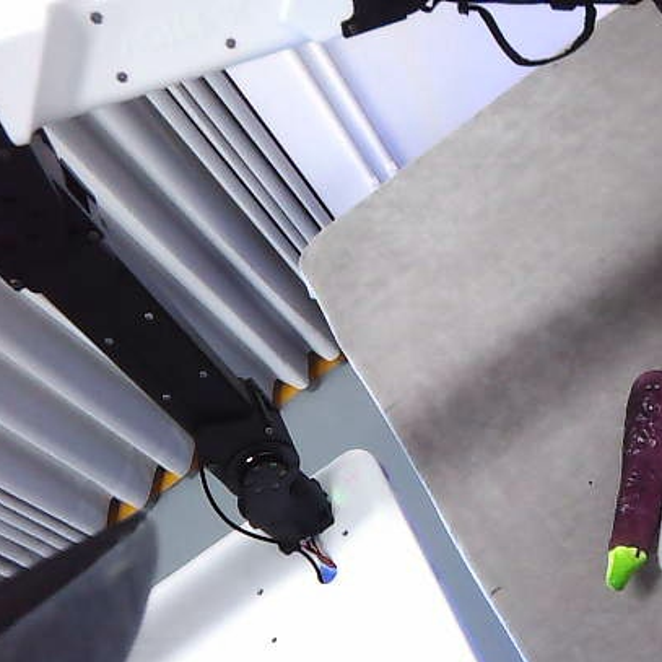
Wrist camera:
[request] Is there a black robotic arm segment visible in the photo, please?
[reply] Yes, a black robotic arm segment is visible on the left side.
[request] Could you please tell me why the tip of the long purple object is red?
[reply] The tip of the long purple object is actually bright green, not red.
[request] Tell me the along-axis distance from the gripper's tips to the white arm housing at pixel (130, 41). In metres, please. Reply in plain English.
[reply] 0.281 meters more.
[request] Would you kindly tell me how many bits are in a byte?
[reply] Eight bits
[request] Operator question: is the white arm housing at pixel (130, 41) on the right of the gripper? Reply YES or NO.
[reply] NO
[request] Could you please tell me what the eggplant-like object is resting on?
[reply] On the grey tabletop
